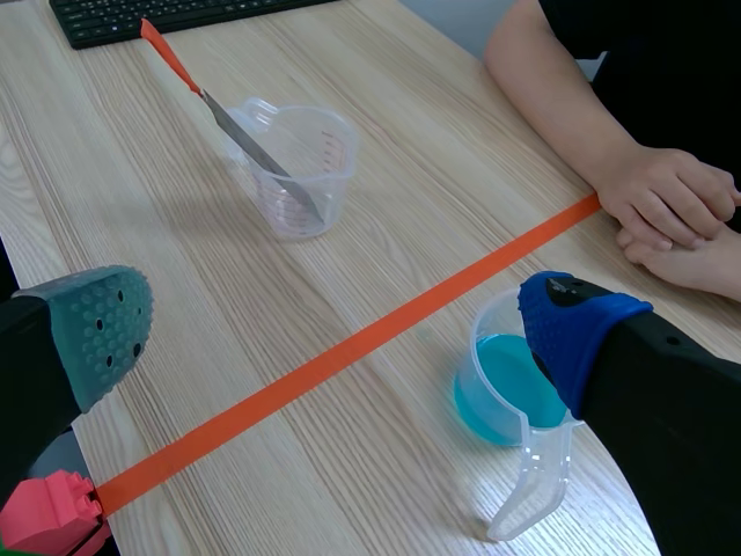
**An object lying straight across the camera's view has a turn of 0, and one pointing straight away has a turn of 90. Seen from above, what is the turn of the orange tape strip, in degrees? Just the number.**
36

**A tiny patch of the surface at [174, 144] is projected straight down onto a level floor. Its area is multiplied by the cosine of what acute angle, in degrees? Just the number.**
0

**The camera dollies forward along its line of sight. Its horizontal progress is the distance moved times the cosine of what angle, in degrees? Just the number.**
55

